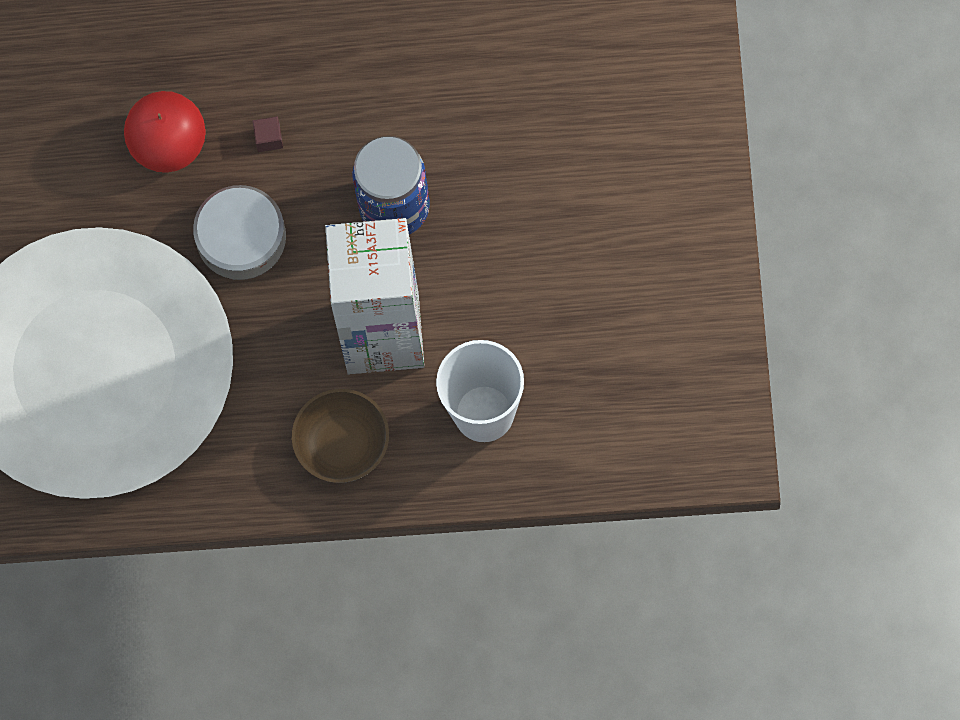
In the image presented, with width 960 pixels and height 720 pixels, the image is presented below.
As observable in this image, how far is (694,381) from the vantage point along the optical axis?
3.527 metres

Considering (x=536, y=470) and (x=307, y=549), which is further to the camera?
(x=307, y=549)

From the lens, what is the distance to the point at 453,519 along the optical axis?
3496 mm

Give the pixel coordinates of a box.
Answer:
(375,295)

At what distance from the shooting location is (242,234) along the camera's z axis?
355.0 cm

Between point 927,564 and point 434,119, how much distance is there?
105.8cm

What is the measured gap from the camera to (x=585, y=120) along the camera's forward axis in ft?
11.839

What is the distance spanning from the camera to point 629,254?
140.42 inches

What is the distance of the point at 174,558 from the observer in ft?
14.490

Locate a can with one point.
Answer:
(239, 232)

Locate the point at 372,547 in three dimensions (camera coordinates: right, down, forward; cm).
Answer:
(-12.5, 21.8, 441.2)

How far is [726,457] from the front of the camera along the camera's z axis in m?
3.504

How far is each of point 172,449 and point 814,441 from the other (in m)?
1.143

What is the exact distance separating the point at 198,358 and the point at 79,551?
211 millimetres

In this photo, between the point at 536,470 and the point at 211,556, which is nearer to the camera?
the point at 536,470

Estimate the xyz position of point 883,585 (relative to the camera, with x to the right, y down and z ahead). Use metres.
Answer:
(0.466, 0.260, 4.376)

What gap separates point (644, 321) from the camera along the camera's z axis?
354.6 cm

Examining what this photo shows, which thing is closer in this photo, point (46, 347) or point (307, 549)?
point (46, 347)

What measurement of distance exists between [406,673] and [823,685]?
479 mm
